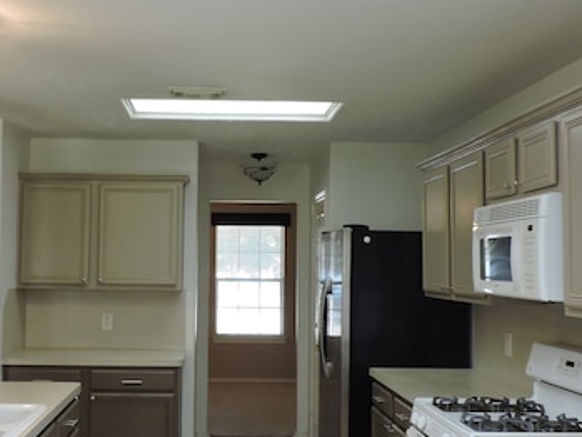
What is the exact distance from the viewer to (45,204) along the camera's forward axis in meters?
4.42

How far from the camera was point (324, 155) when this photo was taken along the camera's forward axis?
508 cm

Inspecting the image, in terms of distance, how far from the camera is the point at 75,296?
4.67 m

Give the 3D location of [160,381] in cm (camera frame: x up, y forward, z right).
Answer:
(-105, 418, -84)

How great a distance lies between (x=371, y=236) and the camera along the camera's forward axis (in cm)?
411

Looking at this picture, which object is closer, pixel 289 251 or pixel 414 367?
pixel 414 367

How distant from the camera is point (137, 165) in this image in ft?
15.5

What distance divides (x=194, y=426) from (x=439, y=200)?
2.42m

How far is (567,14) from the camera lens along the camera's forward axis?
2465 millimetres

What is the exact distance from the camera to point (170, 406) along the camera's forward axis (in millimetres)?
4188

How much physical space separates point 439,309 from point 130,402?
6.63 feet

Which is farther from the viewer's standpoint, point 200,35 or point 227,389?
point 227,389

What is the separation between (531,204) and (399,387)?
127cm

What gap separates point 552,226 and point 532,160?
0.34 metres

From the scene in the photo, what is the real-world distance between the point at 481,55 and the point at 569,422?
1.53m

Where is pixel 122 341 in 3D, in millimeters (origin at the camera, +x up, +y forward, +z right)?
(-890, 4693, -1225)

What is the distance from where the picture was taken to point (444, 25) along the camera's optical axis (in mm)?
2538

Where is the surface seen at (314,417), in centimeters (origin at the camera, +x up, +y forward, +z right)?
(-162, 541, 18)

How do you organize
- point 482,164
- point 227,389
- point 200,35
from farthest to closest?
point 227,389
point 482,164
point 200,35

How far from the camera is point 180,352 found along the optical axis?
455cm

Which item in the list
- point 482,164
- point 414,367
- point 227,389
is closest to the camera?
point 482,164

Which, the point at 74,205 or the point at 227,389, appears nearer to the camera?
the point at 74,205

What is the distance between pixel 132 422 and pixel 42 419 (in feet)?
5.64
